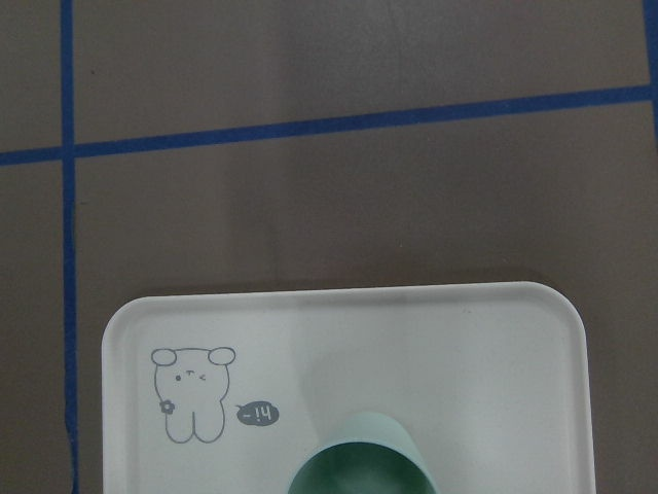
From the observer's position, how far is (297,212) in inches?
12.70

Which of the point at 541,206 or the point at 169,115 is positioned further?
the point at 169,115

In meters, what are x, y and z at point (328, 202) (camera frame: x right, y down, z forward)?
(-0.001, -0.029, 0.320)

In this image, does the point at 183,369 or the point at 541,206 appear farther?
the point at 183,369

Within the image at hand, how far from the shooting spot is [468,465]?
0.972ft

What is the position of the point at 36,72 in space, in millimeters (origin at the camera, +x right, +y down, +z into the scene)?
(-220, -130, 354)

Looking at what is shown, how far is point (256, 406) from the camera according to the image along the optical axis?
317 millimetres

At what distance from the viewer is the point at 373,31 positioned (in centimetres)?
32.2

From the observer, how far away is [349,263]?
0.316 metres

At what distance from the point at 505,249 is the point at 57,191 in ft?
1.043

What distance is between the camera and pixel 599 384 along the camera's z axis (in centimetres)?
29.1

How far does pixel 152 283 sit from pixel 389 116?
20.0 cm

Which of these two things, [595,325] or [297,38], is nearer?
[595,325]

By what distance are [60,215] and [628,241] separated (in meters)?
0.386

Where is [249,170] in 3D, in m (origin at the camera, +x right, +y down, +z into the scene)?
(-0.055, -0.052, 0.328)

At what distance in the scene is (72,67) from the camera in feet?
1.150

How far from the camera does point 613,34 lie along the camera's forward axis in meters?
0.301

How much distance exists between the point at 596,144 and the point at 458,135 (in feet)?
0.282

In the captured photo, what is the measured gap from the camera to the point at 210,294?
0.320 meters

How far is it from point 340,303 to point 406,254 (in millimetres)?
54

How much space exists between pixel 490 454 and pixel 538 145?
0.647 feet
